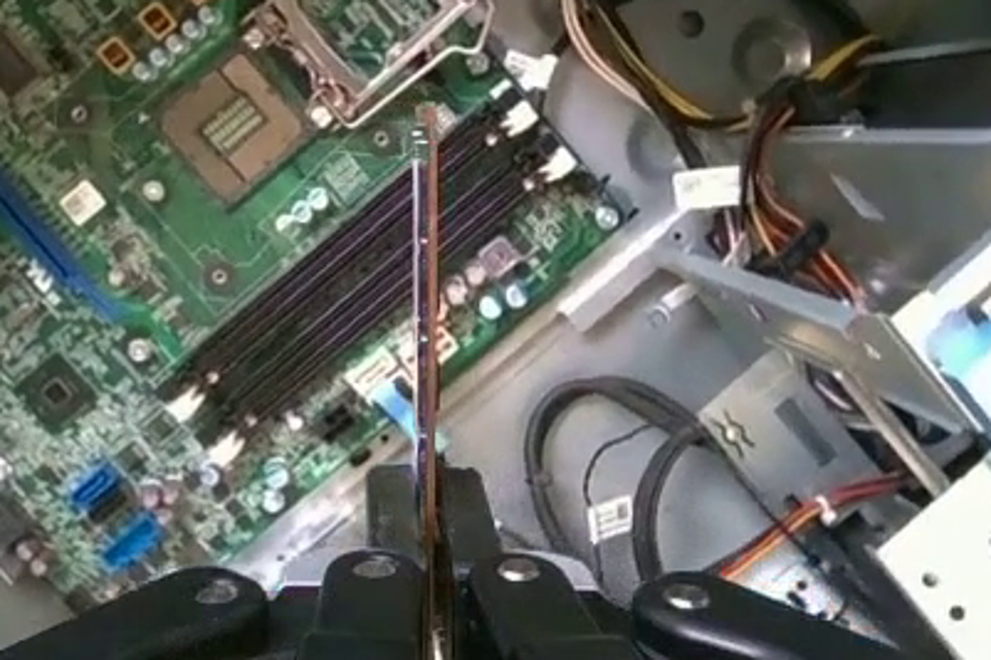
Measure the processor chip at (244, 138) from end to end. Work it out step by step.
Actual span ≈ 4.0 cm
Opposite edges: (196, 81), (271, 170)
Span in the image = √((271 - 196)² + (170 - 81)²) = 116 px
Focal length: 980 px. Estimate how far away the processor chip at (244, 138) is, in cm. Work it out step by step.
Distance from the camera = focal length × actual span / span in the image = 980 × 4.0 / 116 = 33.8 cm
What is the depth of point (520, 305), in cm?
34.2
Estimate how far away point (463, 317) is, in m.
0.35
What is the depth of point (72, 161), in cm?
34.1
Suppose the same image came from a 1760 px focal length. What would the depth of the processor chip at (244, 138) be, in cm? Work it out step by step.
Distance from the camera = focal length × actual span / span in the image = 1760 × 4.0 / 116 = 60.7 cm
